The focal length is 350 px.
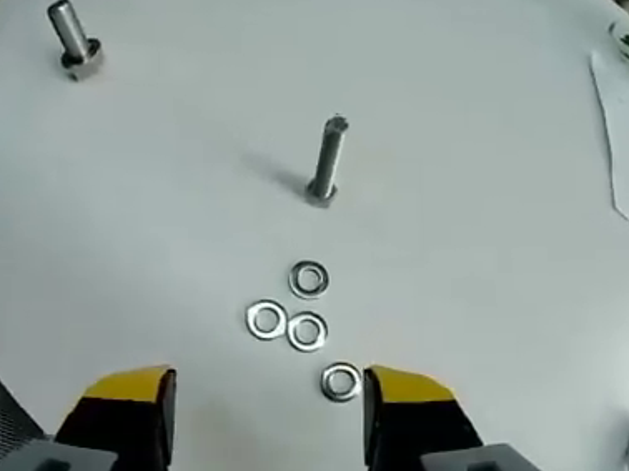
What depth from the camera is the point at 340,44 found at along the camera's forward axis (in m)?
0.24

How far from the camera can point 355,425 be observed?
0.482 feet

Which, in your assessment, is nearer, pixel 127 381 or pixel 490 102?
pixel 127 381

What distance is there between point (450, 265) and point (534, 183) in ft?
0.33

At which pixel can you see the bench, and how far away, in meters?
[496,72], 0.255 meters

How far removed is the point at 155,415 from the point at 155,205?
0.13m

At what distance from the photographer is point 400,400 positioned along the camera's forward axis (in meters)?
0.08

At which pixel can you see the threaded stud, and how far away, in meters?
(326, 160), 0.155 meters

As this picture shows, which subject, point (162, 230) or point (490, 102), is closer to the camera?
point (162, 230)

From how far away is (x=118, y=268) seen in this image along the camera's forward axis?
161mm

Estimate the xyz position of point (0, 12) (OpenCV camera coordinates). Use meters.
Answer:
(-0.414, -0.310, 0.259)

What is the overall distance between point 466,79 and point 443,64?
22 mm

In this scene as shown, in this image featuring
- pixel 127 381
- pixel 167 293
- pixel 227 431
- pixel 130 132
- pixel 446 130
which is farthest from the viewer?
pixel 446 130

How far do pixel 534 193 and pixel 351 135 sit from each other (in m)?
0.14

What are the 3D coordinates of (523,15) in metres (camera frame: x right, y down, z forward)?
(0.278, -0.263, 0.320)

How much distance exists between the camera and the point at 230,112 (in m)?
0.20

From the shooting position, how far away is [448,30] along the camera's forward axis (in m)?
0.27

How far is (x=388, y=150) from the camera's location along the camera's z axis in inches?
8.10

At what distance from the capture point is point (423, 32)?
0.863 ft
